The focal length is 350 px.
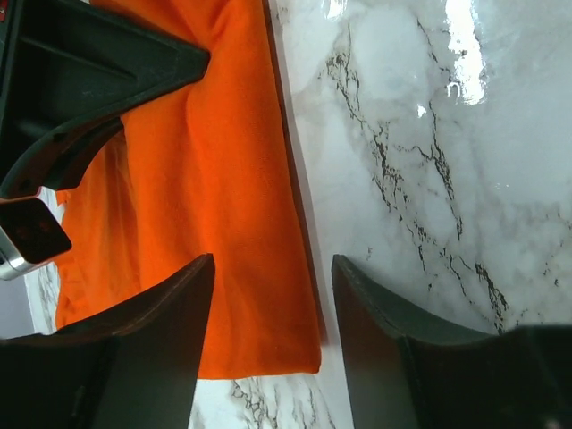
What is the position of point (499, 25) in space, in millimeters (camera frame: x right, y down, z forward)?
(63, -58, 104)

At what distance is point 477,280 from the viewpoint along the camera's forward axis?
11.8cm

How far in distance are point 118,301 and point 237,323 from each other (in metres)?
0.152

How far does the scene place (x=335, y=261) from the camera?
0.473 ft

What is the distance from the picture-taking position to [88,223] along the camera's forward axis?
0.299 metres

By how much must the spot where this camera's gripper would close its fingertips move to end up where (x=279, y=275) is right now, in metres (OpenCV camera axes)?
(0.002, 0.006, 0.006)

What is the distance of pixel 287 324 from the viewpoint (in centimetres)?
15.5

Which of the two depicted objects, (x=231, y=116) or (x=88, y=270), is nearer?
(x=231, y=116)

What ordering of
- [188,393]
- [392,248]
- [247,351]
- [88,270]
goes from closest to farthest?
1. [188,393]
2. [392,248]
3. [247,351]
4. [88,270]

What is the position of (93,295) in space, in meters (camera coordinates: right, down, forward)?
(-0.168, 0.066, 0.299)

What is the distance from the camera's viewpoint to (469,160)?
0.375ft

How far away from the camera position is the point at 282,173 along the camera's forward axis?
156mm

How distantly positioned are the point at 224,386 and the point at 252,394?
27mm

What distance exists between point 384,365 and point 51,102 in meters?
0.190

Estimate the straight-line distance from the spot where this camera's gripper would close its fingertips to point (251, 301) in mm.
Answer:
22

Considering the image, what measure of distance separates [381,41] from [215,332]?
0.469 ft

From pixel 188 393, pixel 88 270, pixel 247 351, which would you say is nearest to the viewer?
pixel 188 393

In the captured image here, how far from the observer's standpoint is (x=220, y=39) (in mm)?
159

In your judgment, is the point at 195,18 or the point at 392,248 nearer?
the point at 392,248

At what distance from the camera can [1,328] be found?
54.2cm

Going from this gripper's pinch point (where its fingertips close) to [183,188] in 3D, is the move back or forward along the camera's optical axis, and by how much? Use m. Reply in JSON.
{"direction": "forward", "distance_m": 0.022}

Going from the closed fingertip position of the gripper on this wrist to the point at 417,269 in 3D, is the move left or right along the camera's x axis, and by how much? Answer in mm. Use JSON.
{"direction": "right", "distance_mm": 55}

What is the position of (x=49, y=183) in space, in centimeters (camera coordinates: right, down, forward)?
(-14.0, -2.1, 20.4)

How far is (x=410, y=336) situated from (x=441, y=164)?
7.4cm

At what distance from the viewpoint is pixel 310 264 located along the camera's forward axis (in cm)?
16.4

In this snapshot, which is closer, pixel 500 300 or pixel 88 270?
pixel 500 300
